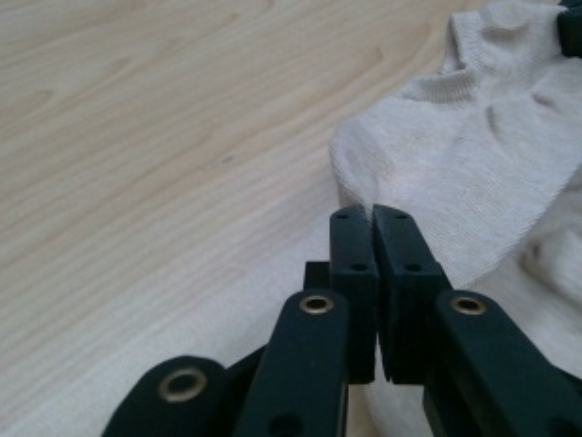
Q: Say the depth of pixel (383, 249). I need it in centimetres.
A: about 8.7 cm
Q: Does pixel (225, 85) appear closer to the camera than pixel (208, 25) in this picture? Answer yes or no.
A: yes
Q: What's the depth of pixel (49, 149) in this frame (centimetres)?
A: about 22.6 cm
Q: Guess how far pixel (507, 323) is from the lens. I need it in centimetres.
A: about 6.4 cm
Q: What's the range from the camera to pixel (452, 232) (centimetres)?
A: about 12.4 cm
Q: How far away does pixel (275, 155) sit from the point where this was shot (centimetres)?
A: about 21.7 cm
Q: What is the distance between pixel (225, 85) and pixel (383, 249), measured point to point (centimetres)?
A: about 19.7 cm
